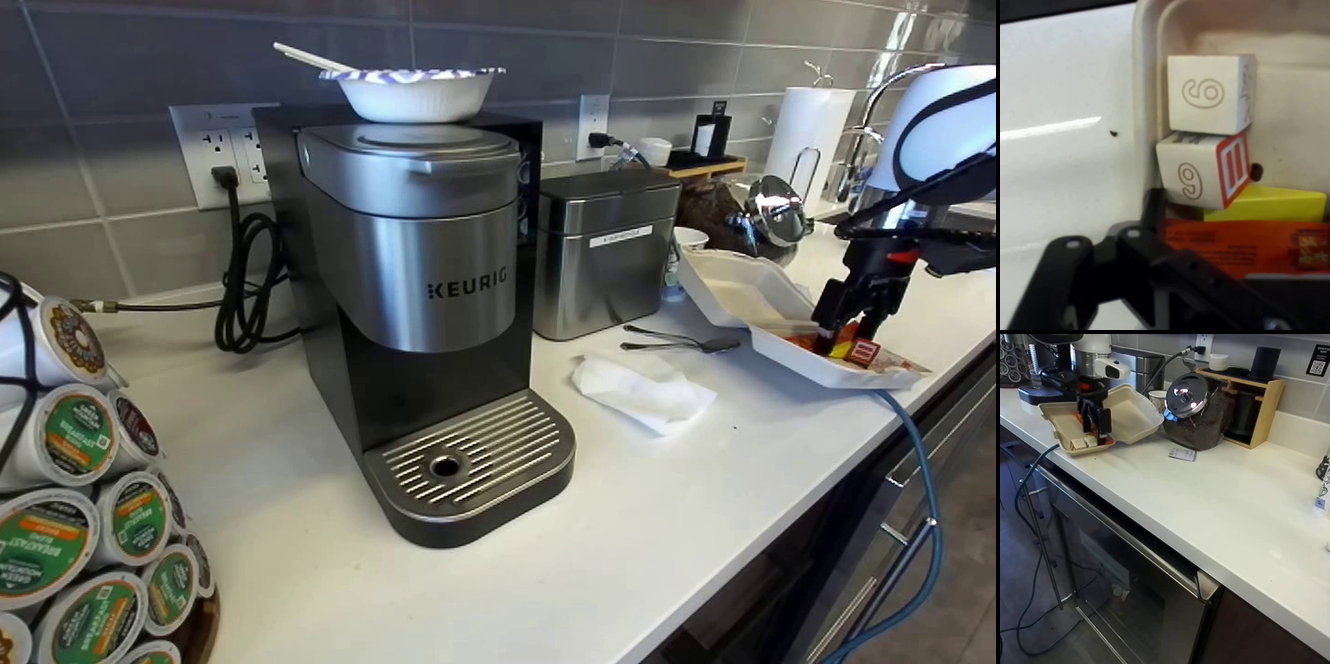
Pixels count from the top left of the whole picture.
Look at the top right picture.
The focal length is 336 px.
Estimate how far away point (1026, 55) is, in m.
0.156
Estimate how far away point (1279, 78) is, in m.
0.151
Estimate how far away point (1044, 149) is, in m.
0.170
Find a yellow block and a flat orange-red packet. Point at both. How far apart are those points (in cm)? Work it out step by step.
Yellow block: pixel (1267, 205), depth ~ 15.7 cm
Flat orange-red packet: pixel (1226, 249), depth ~ 15.3 cm
Difference in the image plane ~ 2.8 cm
Depth difference = 15.7 - 15.3 = 0.4 cm
Total distance = sqrt(difference in the image plane**2 + depth difference**2) = sqrt(2.8**2 + 0.4**2) = 2.8 cm
